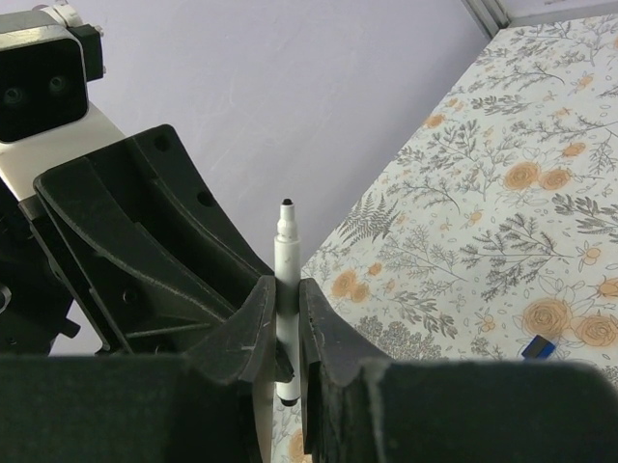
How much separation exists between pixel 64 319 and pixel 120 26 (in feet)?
1.472

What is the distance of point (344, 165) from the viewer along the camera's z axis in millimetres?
735

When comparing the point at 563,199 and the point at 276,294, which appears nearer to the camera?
the point at 276,294

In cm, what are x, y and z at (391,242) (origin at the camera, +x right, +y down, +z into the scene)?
(11.3, 1.6, 58.1)

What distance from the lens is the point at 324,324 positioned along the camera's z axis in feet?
0.318

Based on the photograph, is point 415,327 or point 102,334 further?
point 415,327

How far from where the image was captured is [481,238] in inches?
18.69

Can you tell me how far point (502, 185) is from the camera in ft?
1.635

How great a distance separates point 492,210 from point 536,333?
161 millimetres

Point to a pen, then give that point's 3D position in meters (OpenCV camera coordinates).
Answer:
[287,246], at (-0.007, 0.005, 0.137)

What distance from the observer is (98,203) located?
0.533ft

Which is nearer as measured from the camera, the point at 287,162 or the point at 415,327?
the point at 415,327

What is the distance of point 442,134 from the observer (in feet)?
2.097

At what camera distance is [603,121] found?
1.479ft

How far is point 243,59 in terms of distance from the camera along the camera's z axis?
2.031ft

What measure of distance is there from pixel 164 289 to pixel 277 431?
0.089 meters

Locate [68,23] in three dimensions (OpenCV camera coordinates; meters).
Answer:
(-0.101, -0.087, 0.170)

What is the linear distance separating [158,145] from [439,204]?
1.438 ft
